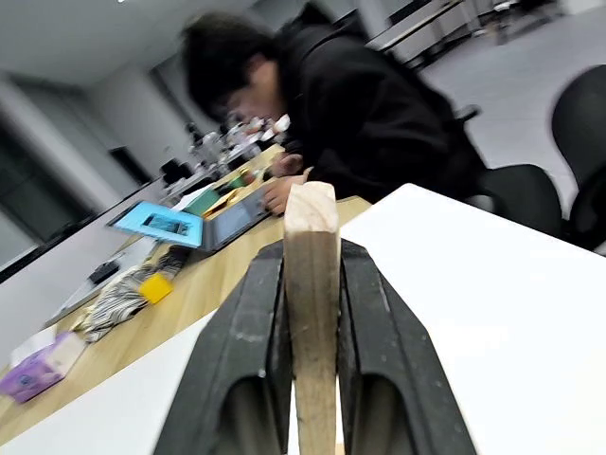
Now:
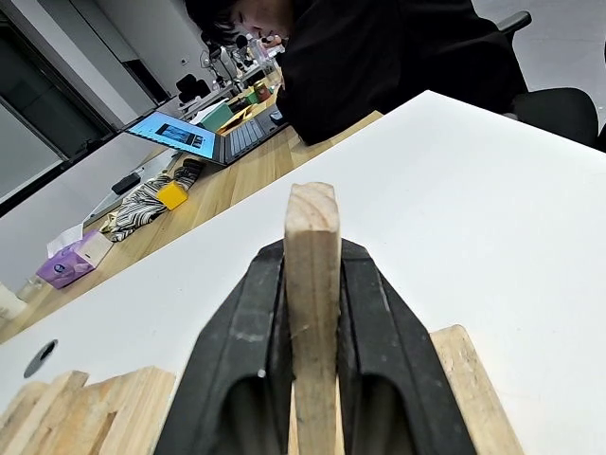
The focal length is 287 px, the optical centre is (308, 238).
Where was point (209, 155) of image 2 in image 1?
[196, 243]
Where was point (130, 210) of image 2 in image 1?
[108, 307]
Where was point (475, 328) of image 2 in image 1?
out of view
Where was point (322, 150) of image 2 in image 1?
hidden
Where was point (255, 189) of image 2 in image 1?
hidden
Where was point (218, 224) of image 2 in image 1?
hidden
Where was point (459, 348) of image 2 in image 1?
out of view
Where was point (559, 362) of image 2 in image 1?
out of view
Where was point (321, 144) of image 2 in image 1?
hidden
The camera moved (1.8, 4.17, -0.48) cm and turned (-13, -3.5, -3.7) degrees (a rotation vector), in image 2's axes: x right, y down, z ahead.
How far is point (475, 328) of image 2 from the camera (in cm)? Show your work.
In image 1: out of view, so can't triangulate
Depth by eye ≈ 15.9 cm
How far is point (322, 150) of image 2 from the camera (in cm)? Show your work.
In image 1: hidden, so can't triangulate
Depth by eye ≈ 51.1 cm
